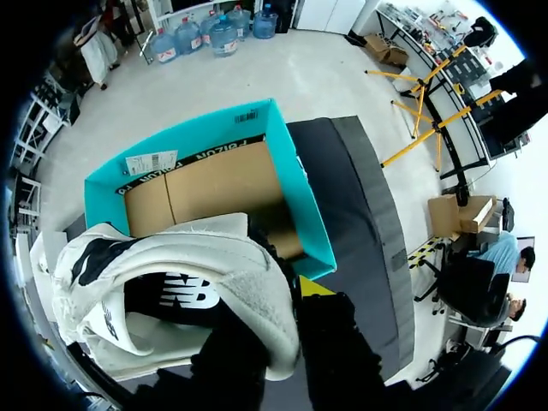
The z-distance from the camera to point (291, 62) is 136 centimetres.
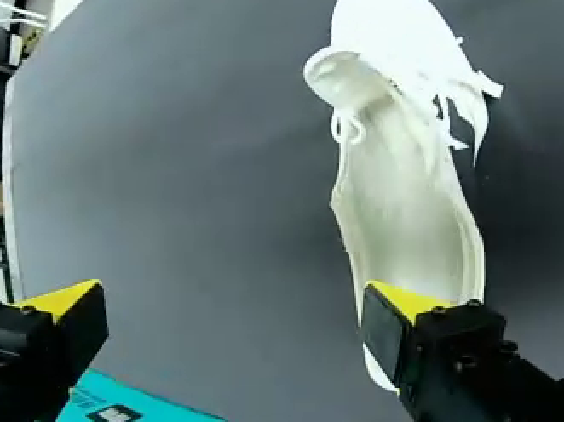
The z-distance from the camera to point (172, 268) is 40 centimetres.
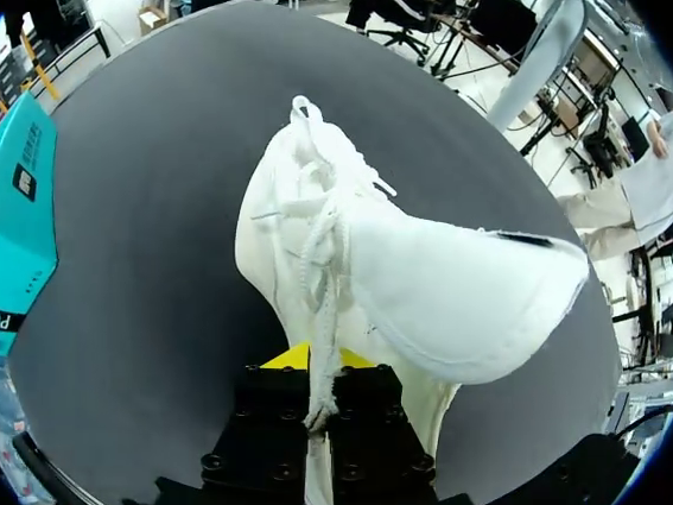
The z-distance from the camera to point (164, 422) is 16 centimetres.
